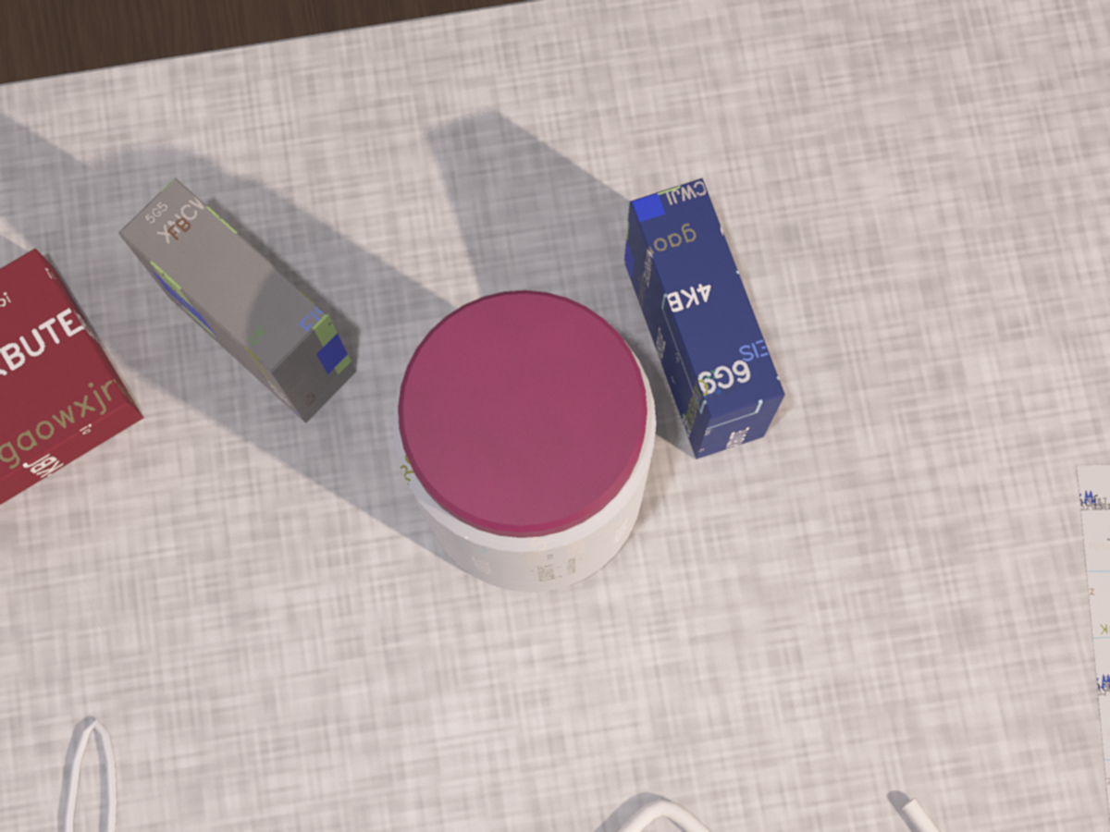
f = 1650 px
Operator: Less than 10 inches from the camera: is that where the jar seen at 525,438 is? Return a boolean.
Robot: false
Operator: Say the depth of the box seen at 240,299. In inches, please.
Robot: 23.6 inches
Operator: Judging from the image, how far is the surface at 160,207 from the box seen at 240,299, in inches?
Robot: 1.9 inches
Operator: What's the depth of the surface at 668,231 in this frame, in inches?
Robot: 24.1 inches
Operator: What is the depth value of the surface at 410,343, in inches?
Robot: 26.7 inches
